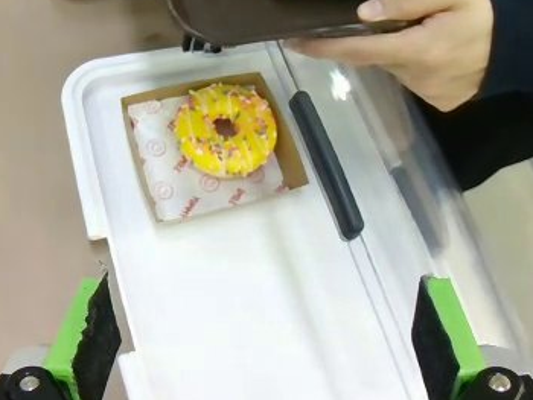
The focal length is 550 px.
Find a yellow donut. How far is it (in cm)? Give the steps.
Position in the image: (224, 125)
Endpoints: (175, 130), (276, 130)
Span in pixels = 276 − 175 = 101 px
Real span ≈ 9.3 cm
Distance from the camera = focal length × real span / span in pixels = 550 × 9.3 / 101 = 50.6 cm
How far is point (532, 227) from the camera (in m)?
1.617
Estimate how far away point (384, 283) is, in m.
0.485
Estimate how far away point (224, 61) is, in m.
0.559
